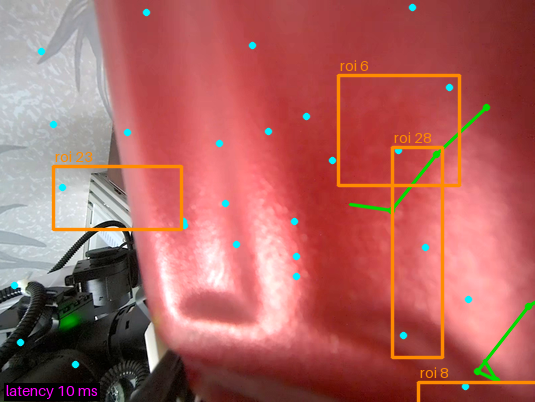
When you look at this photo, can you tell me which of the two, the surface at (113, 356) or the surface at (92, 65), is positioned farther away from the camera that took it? surface at (92, 65)
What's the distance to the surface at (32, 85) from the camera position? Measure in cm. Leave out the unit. 42.7
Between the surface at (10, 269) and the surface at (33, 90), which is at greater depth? surface at (10, 269)
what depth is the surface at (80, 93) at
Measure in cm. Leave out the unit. 49.1
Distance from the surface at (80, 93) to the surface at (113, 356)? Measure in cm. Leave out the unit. 55.8
